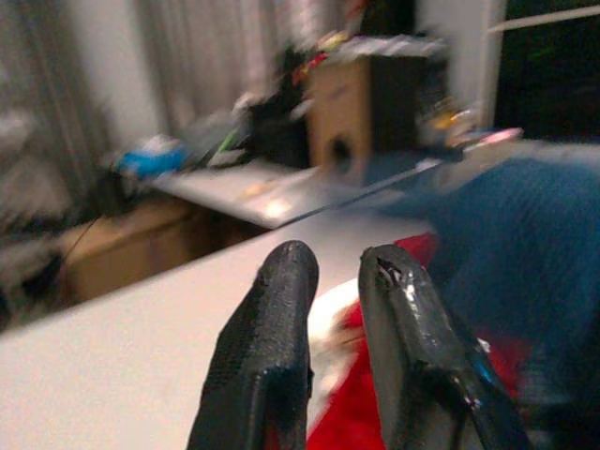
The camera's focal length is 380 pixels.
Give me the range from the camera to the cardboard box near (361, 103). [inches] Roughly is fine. 36 inches
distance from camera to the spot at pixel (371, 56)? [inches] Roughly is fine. 35 inches
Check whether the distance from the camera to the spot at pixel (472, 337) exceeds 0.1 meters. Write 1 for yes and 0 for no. 0
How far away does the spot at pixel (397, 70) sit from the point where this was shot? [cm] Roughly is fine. 94 centimeters
